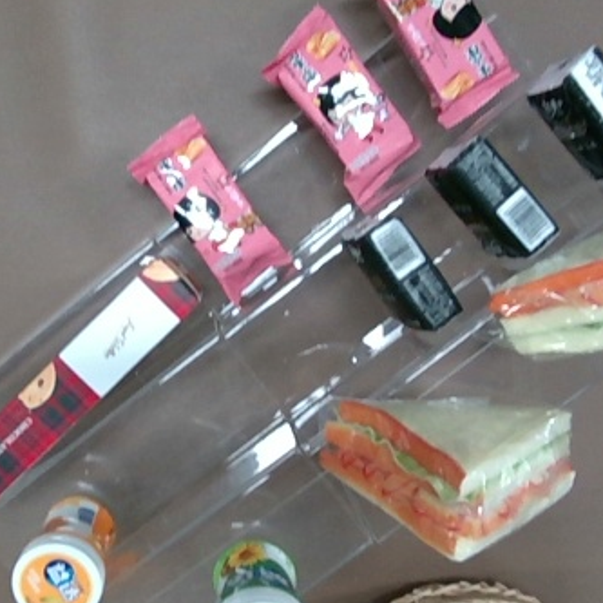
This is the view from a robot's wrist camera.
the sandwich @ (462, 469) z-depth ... 0.314 metres.
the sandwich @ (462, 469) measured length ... 0.140 metres.
